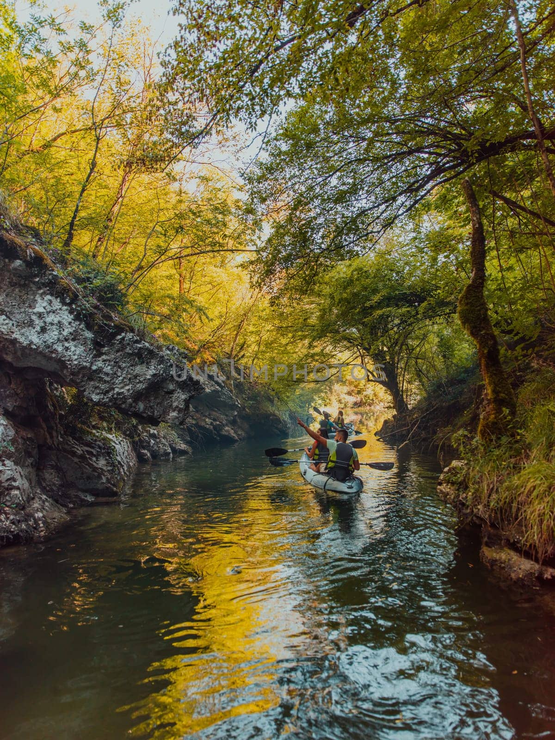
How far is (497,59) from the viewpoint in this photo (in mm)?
4332

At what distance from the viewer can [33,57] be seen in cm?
698

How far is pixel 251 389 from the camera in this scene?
24516 mm

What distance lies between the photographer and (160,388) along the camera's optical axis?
8.34 metres

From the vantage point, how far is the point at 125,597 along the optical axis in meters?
4.10

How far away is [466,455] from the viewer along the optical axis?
5.45 meters

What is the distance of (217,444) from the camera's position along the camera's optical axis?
22844mm

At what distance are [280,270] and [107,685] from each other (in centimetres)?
688

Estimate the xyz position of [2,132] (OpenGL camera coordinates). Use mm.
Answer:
(-4833, 4183, -6816)

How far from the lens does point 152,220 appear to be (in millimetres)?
10945

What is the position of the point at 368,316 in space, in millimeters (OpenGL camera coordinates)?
(3000, 1770, -12734)

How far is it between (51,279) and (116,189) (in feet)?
14.5

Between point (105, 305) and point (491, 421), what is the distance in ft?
24.0

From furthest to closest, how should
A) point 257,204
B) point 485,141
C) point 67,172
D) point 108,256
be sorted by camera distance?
point 108,256
point 67,172
point 257,204
point 485,141

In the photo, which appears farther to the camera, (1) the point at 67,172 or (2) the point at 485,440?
(1) the point at 67,172

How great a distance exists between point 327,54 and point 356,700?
17.1 ft

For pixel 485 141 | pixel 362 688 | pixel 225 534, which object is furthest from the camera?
pixel 225 534

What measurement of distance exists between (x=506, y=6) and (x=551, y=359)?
4.61m

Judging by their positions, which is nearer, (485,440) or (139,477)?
(485,440)

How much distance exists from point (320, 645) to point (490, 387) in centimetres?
400

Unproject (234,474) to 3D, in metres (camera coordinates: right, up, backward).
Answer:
(-1.35, -3.30, -12.26)

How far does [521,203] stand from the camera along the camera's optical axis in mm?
6250

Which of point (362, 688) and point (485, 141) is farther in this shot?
point (485, 141)
